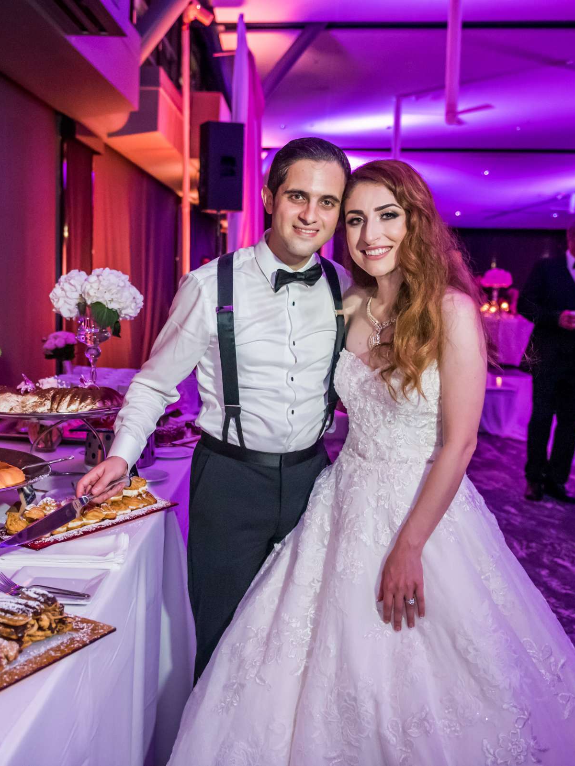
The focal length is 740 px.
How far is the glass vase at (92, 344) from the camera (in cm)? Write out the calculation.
Endpoints: (78, 316), (96, 384)
True span ≈ 26.6 cm
Apparent span = √((96 - 78)² + (384 - 316)²) = 70 px
Depth = focal length × true span / apparent span = 740 × 26.6 / 70 = 281.2 cm
